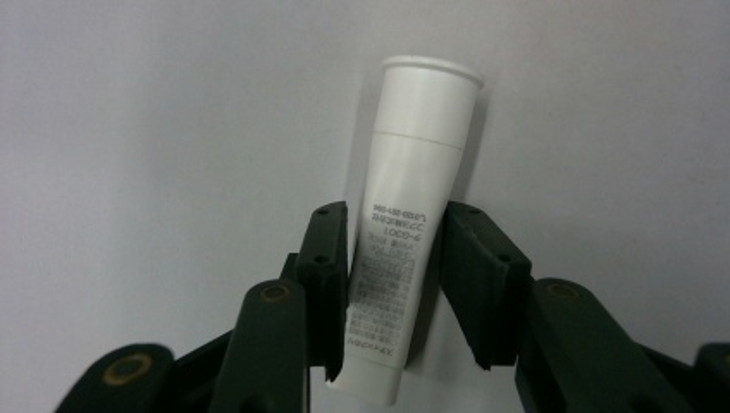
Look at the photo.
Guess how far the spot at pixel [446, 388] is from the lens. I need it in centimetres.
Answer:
I'd estimate 11.4 centimetres.
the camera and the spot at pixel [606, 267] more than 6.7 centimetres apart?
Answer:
Yes.
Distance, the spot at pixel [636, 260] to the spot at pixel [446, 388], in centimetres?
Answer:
I'd say 6.5 centimetres.
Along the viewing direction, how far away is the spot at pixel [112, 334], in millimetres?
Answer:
The camera is 142 millimetres from the spot at pixel [112, 334].
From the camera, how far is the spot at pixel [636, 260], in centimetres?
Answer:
The depth is 10.0 centimetres.
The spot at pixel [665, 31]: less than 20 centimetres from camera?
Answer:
Yes.
